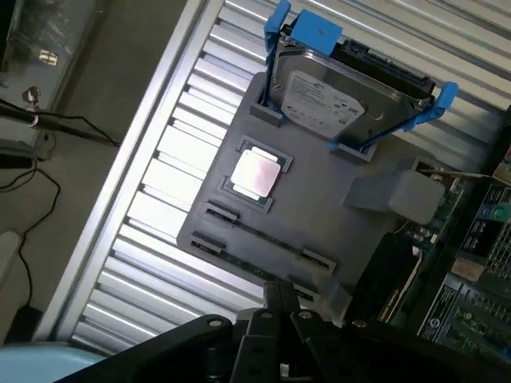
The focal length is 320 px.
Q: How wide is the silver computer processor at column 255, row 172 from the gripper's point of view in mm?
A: 43
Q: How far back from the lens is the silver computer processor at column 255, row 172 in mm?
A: 320
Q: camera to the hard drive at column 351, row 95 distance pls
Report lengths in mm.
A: 211
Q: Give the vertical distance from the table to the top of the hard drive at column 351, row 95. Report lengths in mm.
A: 155
